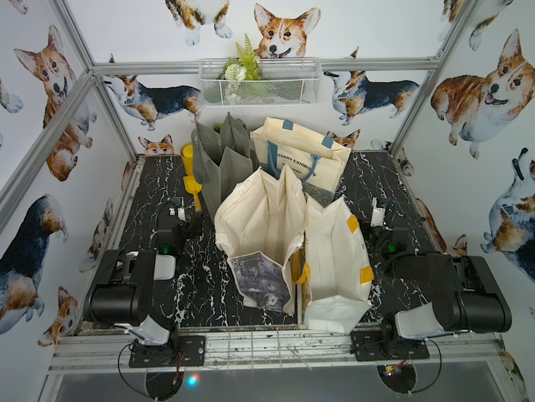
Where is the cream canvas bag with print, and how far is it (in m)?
(261, 221), 0.931 m
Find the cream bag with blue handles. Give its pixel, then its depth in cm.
(318, 160), 90.4 cm
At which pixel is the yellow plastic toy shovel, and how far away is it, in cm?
(193, 186), 112.3 cm
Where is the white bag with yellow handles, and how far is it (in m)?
(334, 268), 0.893 m
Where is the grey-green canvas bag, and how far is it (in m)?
(224, 154), 0.852 m
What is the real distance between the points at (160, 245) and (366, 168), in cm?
89.1
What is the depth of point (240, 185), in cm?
79.5
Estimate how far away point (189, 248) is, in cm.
95.7
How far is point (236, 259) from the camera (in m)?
0.648
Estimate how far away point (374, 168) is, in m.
1.197
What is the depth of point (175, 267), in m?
0.697
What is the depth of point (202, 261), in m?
0.922
